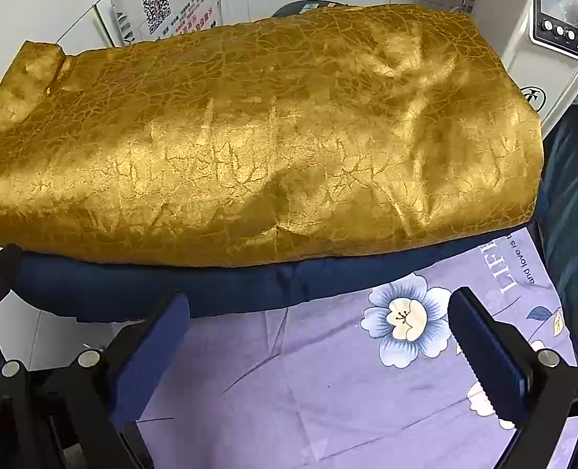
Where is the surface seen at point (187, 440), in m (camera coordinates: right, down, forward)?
(-0.150, 0.298, 0.378)

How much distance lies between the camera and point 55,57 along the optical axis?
0.242m

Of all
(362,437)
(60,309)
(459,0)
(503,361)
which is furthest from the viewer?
(459,0)

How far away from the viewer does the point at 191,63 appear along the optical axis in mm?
221

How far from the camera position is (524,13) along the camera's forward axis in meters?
0.462

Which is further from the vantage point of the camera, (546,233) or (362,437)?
(546,233)

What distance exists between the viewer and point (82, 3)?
0.456 m

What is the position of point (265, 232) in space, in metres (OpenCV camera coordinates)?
(-0.015, -0.001, 0.210)

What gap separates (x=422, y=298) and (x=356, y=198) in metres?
0.311

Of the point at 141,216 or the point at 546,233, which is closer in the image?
the point at 141,216

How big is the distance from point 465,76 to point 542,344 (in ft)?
1.513

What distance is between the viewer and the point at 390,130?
211 millimetres

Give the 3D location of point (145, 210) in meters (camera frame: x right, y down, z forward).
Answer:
(-0.094, -0.014, 0.196)

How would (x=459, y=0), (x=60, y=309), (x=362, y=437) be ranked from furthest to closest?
(x=459, y=0) → (x=362, y=437) → (x=60, y=309)

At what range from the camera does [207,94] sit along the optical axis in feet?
0.668

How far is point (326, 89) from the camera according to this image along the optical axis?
0.208 m

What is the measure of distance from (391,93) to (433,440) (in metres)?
0.453

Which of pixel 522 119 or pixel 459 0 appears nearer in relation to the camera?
pixel 522 119

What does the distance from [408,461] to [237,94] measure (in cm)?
49.2

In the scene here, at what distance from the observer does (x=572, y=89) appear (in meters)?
0.610

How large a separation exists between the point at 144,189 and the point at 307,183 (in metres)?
0.106

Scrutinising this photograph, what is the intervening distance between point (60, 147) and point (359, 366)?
426 mm

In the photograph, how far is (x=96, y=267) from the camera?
0.765 ft
